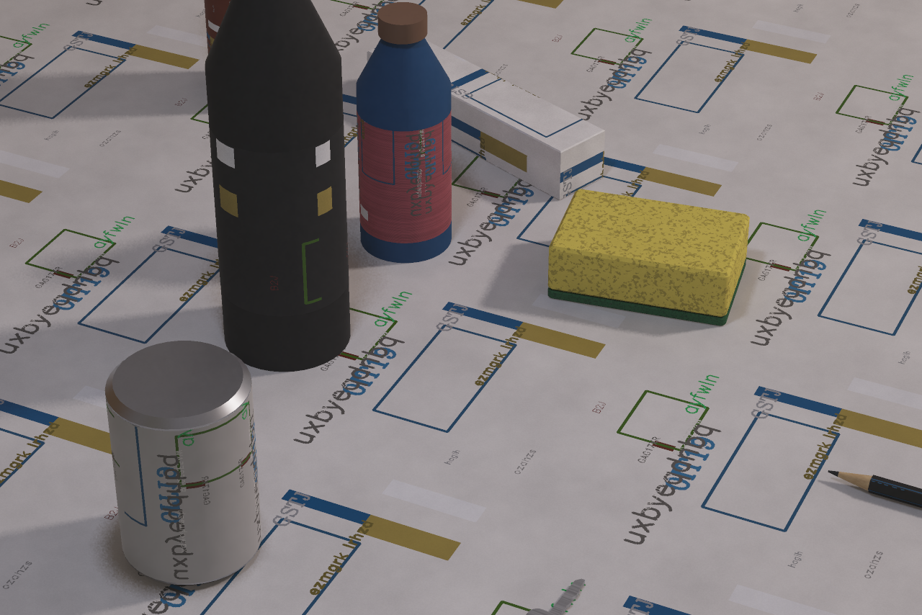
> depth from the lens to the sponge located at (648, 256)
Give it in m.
1.38 m
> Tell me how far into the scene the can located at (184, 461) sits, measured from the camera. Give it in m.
1.14 m
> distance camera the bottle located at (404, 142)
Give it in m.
1.39 m
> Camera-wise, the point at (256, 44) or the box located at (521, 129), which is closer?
the point at (256, 44)
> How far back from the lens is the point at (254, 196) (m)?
1.28 m
